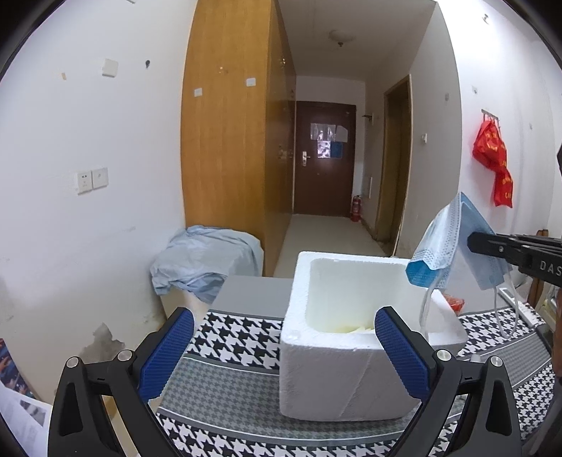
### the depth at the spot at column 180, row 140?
131 cm.

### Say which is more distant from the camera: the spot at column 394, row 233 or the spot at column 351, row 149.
The spot at column 351, row 149.

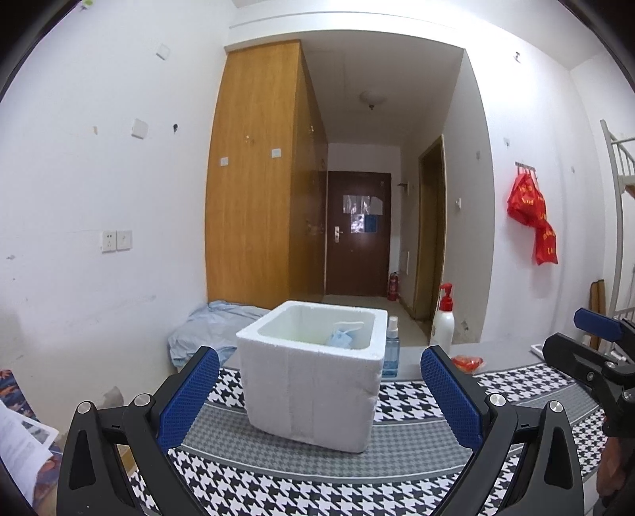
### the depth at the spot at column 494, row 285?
125 cm.

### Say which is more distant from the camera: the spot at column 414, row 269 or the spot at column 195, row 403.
The spot at column 414, row 269.

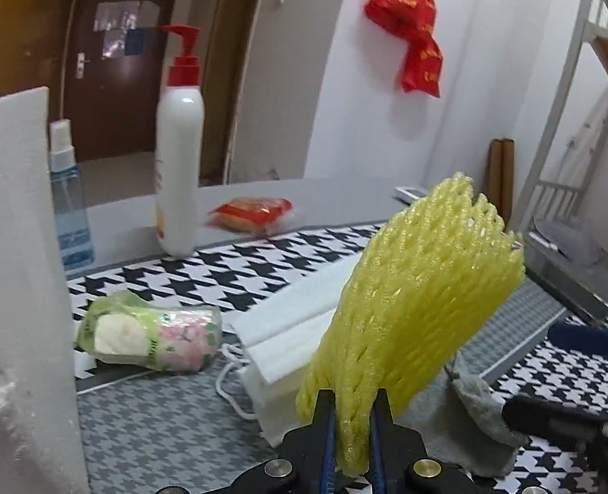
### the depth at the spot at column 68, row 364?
17 cm.

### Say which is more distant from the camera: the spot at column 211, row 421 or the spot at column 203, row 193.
The spot at column 203, row 193.

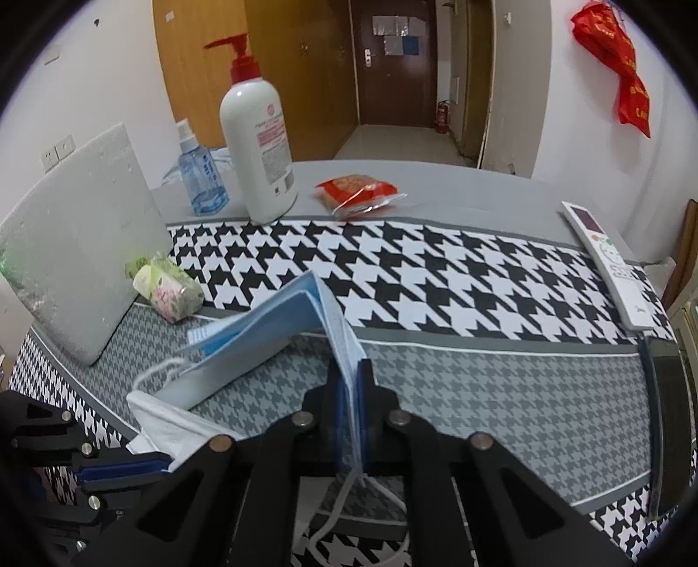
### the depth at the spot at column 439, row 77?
237 cm.

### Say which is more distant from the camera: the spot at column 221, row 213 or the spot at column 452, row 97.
The spot at column 452, row 97.

